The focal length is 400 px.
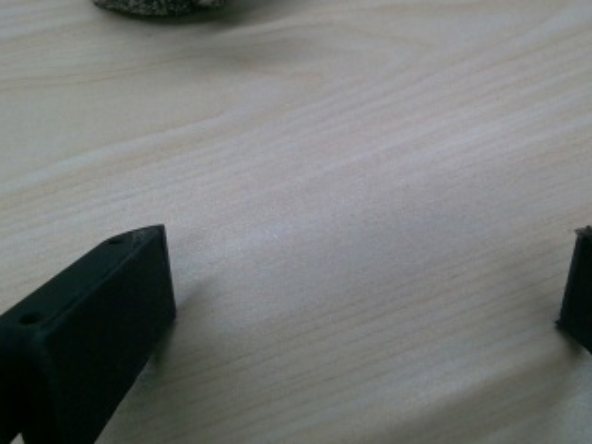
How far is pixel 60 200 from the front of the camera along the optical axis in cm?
11.8

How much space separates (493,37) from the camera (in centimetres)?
13.5

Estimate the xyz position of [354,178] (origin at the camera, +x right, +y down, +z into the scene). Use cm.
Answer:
(1.7, -1.2, 11.4)

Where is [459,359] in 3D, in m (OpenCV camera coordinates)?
(0.038, 0.032, 0.090)

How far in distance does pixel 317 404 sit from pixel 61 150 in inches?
4.10

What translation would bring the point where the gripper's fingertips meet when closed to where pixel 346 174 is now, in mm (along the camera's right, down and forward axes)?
(-5, -21, 2)

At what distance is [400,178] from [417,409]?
60 millimetres

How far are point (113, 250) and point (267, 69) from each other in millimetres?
85

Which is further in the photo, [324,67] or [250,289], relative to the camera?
[324,67]

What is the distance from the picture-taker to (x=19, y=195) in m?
0.120

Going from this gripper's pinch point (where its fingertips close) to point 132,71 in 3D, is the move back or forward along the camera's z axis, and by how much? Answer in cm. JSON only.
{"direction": "forward", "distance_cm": 2.8}

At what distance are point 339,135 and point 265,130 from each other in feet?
0.074

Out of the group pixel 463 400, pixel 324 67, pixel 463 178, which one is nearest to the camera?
pixel 463 400

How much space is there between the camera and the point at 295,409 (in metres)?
0.089

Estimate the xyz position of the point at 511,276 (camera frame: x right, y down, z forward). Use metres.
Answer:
(0.055, 0.014, 0.097)

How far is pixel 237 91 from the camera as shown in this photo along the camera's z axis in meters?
0.132

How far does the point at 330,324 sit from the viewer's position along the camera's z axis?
3.79 inches

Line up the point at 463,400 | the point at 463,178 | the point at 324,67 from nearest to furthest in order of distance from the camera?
1. the point at 463,400
2. the point at 463,178
3. the point at 324,67

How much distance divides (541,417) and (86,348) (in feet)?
0.298

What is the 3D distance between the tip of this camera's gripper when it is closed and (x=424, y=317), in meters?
0.026

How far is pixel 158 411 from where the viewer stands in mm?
91

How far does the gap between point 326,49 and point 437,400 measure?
0.374ft

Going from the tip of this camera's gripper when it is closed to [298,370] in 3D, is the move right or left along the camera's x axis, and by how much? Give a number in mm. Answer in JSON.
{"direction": "left", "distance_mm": 19}

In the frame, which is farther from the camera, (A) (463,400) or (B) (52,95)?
(B) (52,95)

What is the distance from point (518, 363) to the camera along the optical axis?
88 millimetres

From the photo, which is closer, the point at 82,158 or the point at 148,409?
the point at 148,409

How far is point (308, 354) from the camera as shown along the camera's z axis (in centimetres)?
9.4
